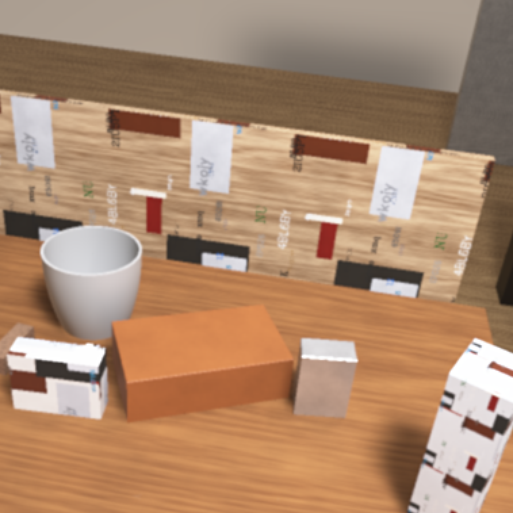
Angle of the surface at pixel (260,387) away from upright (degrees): 0 deg
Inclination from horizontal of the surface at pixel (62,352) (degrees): 0 deg
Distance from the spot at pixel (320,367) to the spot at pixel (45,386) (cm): 30.1 centimetres
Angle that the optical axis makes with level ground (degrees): 30 deg
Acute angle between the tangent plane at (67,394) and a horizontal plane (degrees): 90 deg
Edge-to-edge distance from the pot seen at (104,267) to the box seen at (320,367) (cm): 22.6 centimetres
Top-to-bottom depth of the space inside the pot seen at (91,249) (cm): 10.2 centimetres
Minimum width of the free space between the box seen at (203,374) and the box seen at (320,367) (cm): 0.5 centimetres
